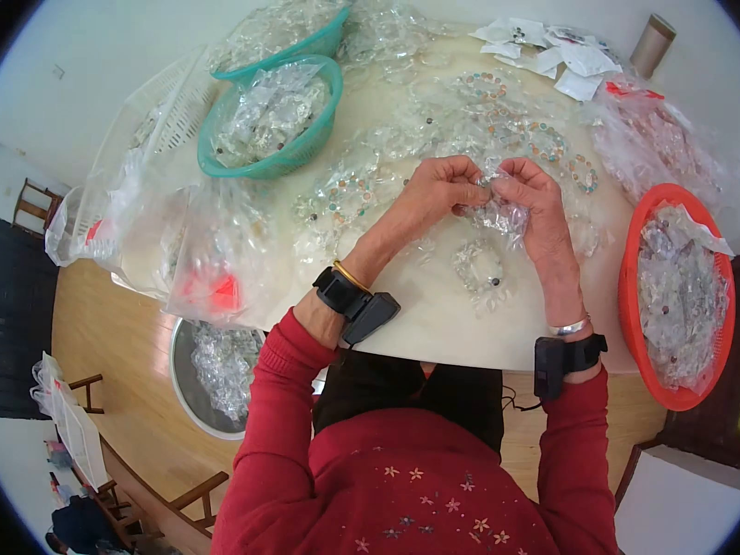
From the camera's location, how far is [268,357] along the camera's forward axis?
29.5 centimetres

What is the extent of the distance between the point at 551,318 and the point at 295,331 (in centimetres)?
28.4

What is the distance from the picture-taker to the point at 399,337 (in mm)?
338

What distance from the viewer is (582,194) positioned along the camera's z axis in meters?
0.307

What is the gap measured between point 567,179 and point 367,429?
1.493 feet

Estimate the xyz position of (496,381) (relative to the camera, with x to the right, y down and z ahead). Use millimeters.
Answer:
(262, 218, 522)

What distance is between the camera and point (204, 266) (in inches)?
15.09

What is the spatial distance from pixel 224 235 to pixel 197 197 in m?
0.072

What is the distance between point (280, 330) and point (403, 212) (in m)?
0.183

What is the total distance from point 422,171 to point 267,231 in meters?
0.237

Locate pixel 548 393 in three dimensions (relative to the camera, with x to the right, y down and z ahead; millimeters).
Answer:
(192, 127, 245)

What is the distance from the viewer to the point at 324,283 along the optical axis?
0.296m

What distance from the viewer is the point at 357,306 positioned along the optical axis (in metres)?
0.313

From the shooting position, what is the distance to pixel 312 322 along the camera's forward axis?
297 mm

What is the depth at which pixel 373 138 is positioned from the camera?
379 millimetres

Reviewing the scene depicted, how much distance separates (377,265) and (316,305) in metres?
0.077

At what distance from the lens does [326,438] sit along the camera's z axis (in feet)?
1.206

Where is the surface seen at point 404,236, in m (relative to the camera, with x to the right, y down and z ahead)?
(0.035, -0.041, 0.285)
